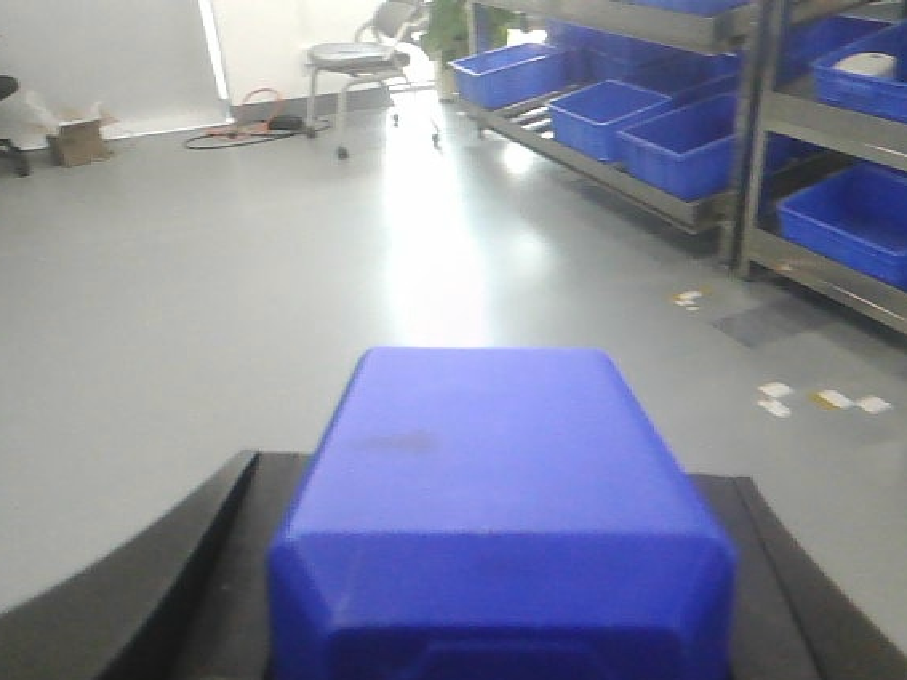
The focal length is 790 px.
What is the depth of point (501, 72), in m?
3.523
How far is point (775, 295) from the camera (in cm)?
234.5
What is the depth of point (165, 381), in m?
2.054
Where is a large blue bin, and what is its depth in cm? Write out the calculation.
Location: (496, 548)
Edges: (269, 558), (733, 558)
Size in pixels = 733 − 269 = 464 px
True size ≈ 4.2 cm
Distance = focal length × true size / size in pixels = 790 × 4.2 / 464 = 7.2 cm
